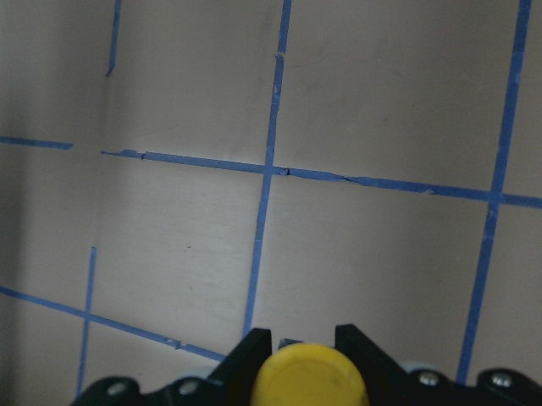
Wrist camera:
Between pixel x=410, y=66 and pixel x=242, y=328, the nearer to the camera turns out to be pixel x=410, y=66.
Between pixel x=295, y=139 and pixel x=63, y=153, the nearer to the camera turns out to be pixel x=295, y=139.
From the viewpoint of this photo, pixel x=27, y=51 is 593 millimeters away.
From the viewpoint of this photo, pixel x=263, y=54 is 461 millimeters away.
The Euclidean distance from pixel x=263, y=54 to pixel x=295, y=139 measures 107 millimeters.
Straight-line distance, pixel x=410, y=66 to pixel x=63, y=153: 481 millimeters.
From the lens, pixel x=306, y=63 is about 444 millimeters away.
